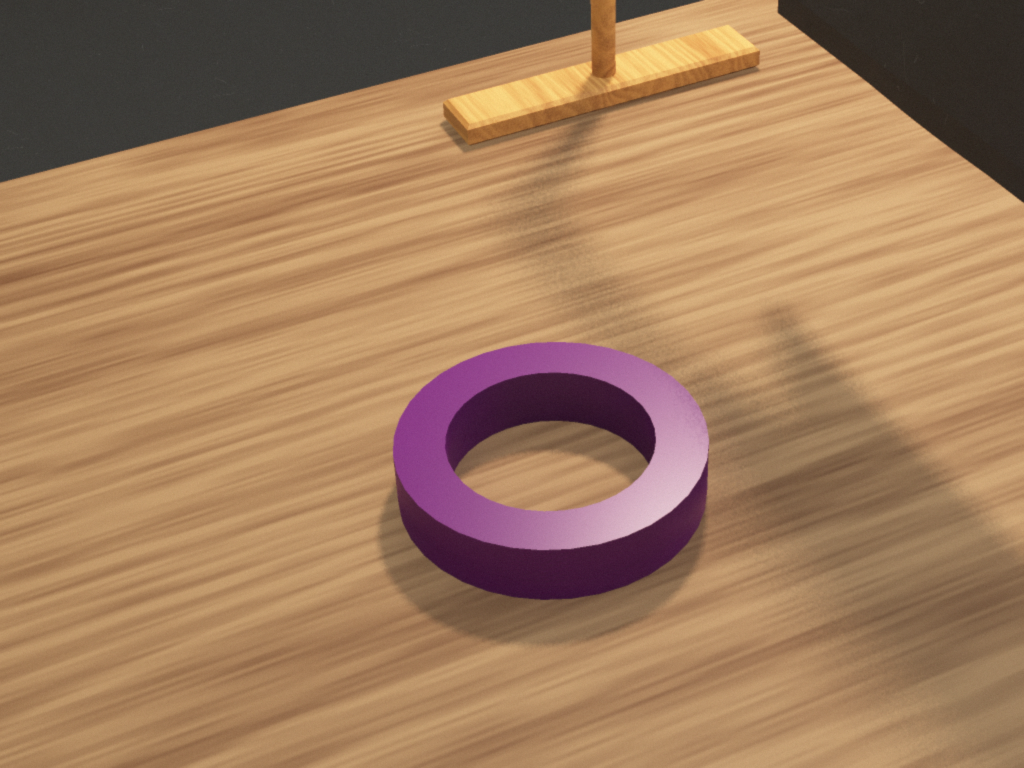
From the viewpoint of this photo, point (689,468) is 24.0 inches away.
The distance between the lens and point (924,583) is 23.4 inches.
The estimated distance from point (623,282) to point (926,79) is 7.5 inches.
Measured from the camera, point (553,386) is 25.9 inches away.
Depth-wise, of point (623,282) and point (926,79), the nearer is point (926,79).
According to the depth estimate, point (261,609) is 23.5 inches from the camera.
